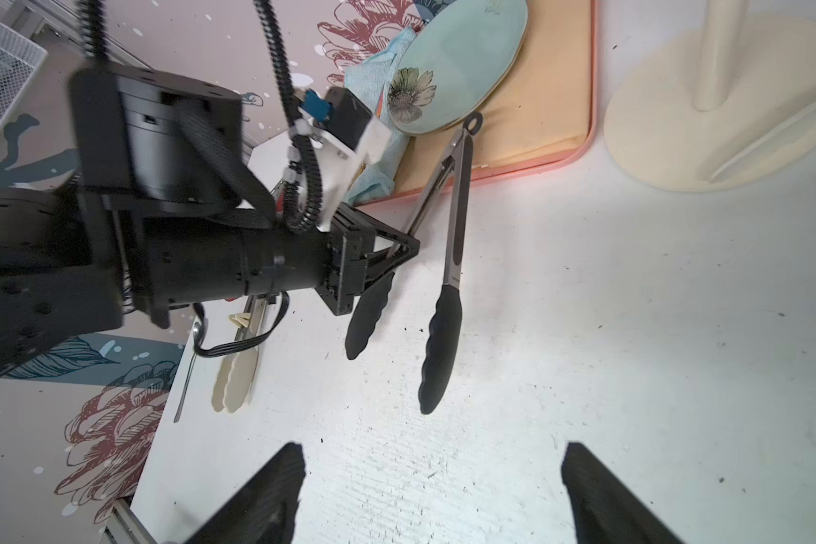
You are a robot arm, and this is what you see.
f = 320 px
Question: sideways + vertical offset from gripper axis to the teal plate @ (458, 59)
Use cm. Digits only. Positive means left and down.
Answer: -3.2, -14.0

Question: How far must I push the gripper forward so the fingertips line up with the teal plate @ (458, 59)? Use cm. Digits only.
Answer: 41.1

